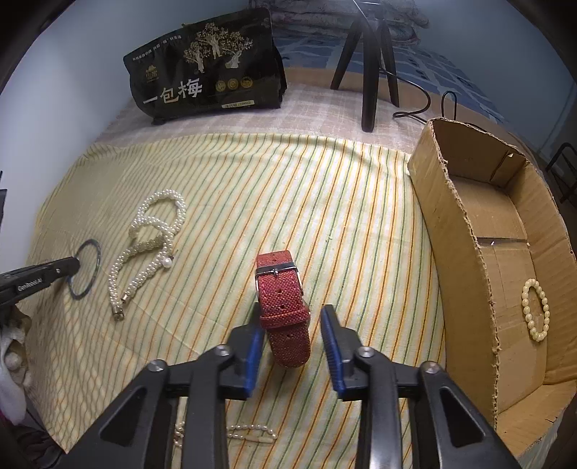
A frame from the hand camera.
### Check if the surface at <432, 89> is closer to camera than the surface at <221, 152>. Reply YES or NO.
NO.

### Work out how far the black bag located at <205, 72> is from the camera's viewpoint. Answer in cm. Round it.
21 centimetres.

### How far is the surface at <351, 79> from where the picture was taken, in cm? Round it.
30 centimetres.

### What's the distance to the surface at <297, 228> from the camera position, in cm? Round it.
17 centimetres.

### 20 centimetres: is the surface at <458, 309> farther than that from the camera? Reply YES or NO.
NO.

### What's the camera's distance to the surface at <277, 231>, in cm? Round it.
17 centimetres.

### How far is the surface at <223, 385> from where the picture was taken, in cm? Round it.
6 centimetres.

